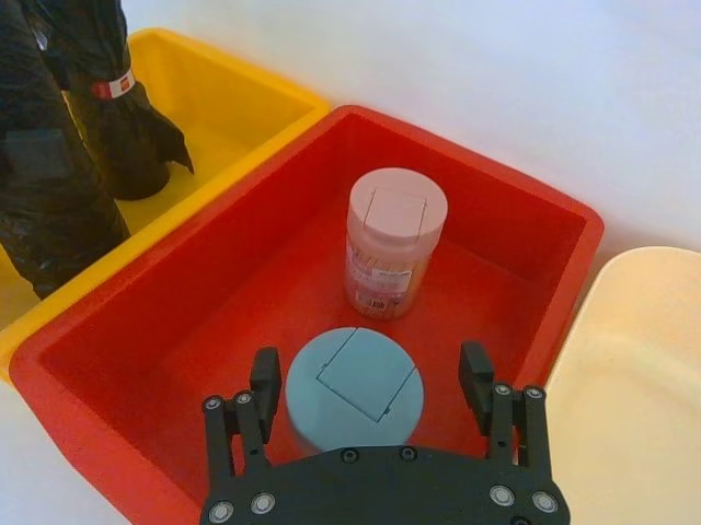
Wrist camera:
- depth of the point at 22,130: 7 inches.
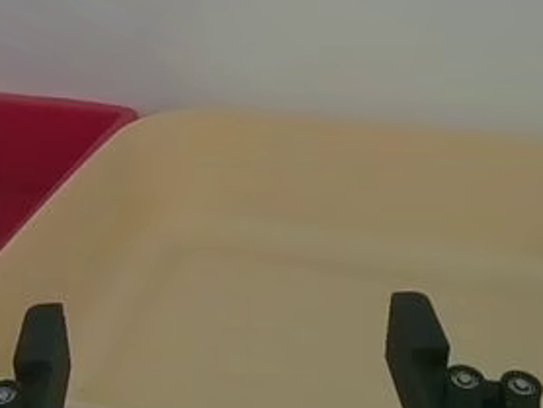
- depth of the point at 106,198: 16 inches.
